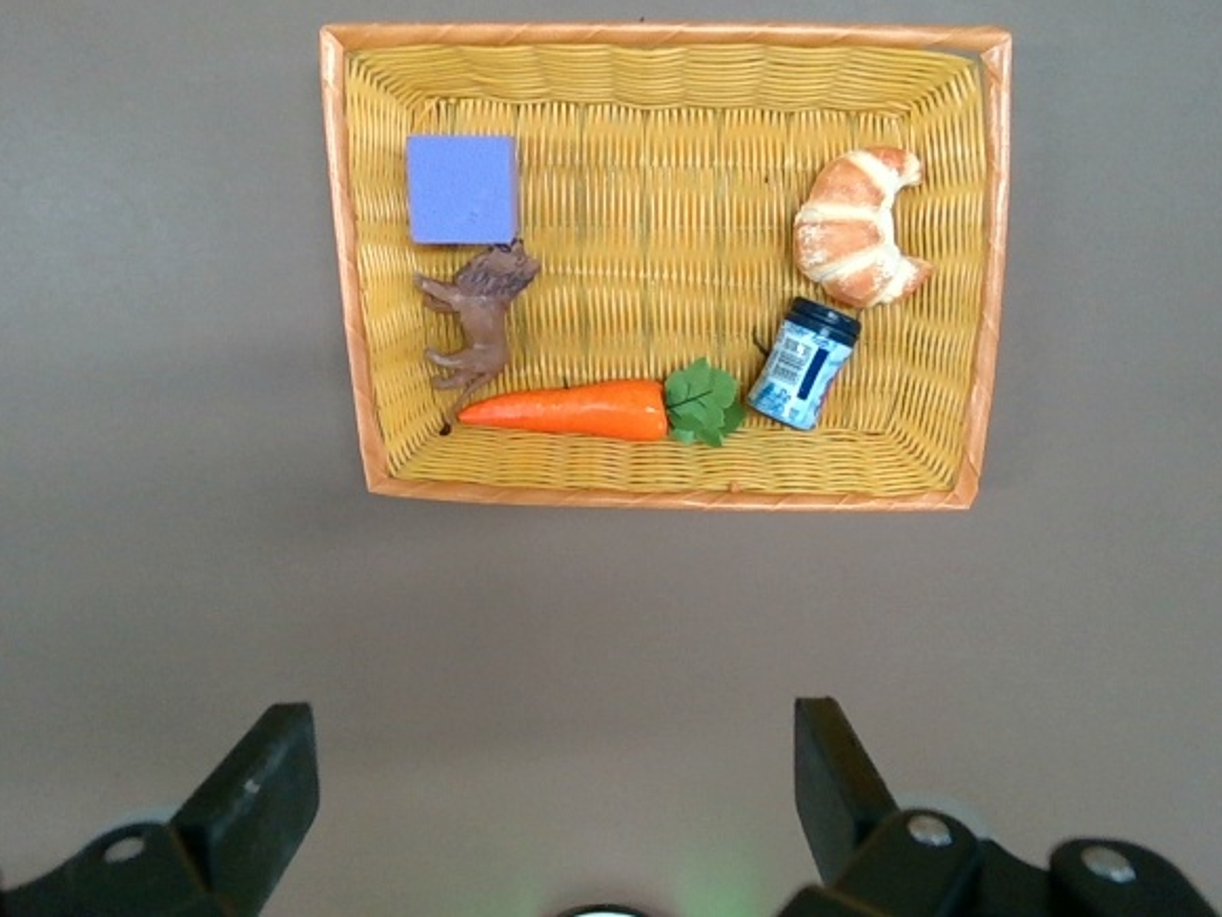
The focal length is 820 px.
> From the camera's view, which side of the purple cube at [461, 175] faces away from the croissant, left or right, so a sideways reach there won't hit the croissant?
Left.
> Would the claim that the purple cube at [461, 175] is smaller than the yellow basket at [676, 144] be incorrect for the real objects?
No.
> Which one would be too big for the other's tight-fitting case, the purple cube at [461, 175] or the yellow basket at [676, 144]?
The yellow basket.
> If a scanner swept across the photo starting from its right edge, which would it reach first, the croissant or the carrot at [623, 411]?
The croissant.
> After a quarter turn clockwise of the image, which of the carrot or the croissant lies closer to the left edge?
The carrot.
